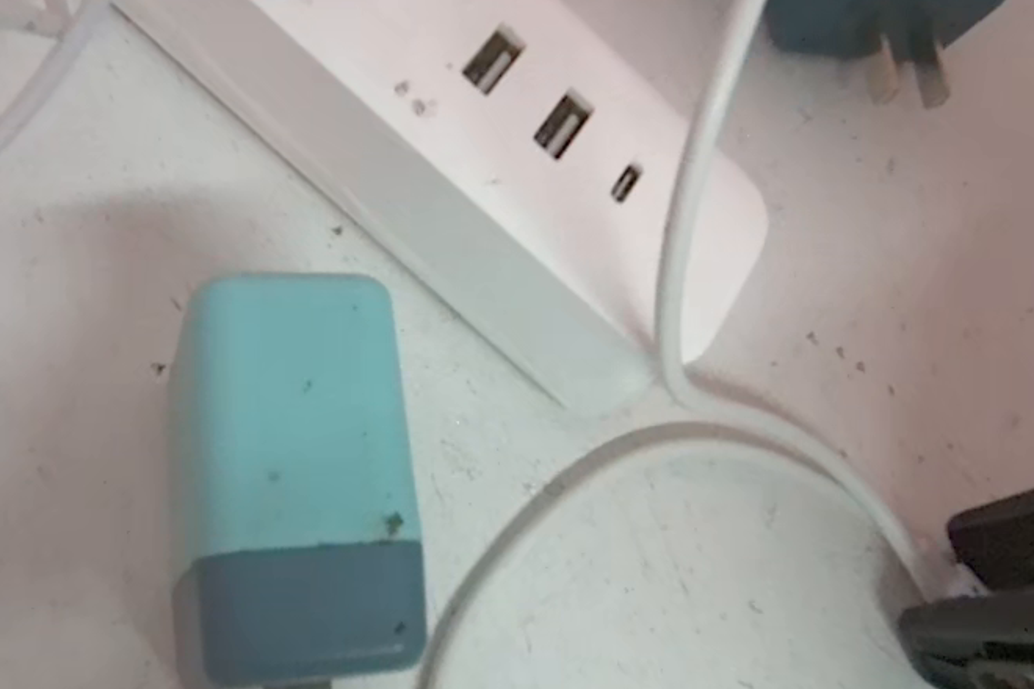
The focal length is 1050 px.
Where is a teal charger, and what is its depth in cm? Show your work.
Location: (301, 602)
Opposite edges: (177, 553), (420, 548)
Size in pixels = √((420 - 177)² + (553 - 548)²) = 243 px
Actual size ≈ 2.8 cm
Depth = focal length · actual size / size in pixels = 1050 · 2.8 / 243 = 12.1 cm
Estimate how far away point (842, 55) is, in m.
0.216
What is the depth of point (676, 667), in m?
0.174
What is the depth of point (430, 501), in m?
0.168
